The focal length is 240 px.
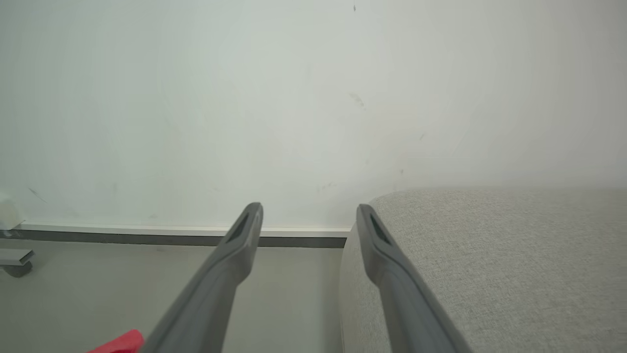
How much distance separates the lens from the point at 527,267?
210mm

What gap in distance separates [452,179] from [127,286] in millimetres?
889

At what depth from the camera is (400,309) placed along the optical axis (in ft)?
0.213

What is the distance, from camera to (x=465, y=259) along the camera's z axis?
9.15 inches

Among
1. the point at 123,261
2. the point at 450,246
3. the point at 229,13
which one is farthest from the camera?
the point at 123,261

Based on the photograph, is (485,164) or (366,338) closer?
(366,338)

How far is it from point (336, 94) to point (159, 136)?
0.427 metres

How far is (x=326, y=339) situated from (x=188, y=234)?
48.1cm

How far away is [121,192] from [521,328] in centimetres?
83.9

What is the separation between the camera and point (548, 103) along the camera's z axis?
0.503 meters

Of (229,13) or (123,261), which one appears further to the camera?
(123,261)

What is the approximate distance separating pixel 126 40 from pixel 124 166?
11.78 inches

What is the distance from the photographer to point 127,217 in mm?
686

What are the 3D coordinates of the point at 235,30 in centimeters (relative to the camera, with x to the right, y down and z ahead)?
(-15.0, -31.8, 45.4)

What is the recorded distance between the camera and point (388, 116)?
1.744 ft

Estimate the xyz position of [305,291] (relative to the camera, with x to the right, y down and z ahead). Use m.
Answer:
(-0.019, 0.246, 0.606)

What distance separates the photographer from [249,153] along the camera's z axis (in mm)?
582

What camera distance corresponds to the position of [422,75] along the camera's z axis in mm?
487

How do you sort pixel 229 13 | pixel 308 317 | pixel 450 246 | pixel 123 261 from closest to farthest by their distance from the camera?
pixel 450 246 < pixel 229 13 < pixel 308 317 < pixel 123 261

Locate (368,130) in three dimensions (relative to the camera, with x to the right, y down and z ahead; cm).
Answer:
(12.6, -14.8, 54.9)

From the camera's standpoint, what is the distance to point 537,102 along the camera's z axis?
504 mm

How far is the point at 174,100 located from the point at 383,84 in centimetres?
45.7

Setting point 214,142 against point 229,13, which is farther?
point 214,142
